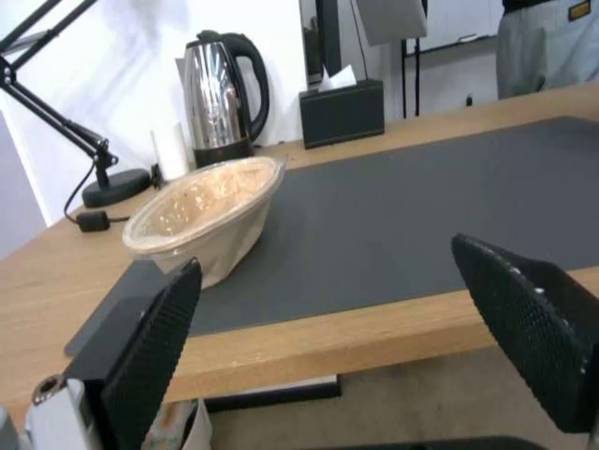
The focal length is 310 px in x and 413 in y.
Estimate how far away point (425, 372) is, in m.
1.141
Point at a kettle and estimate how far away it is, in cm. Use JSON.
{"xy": [223, 130], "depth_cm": 71.1}
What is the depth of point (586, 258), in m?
0.254
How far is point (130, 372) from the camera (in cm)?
7.2
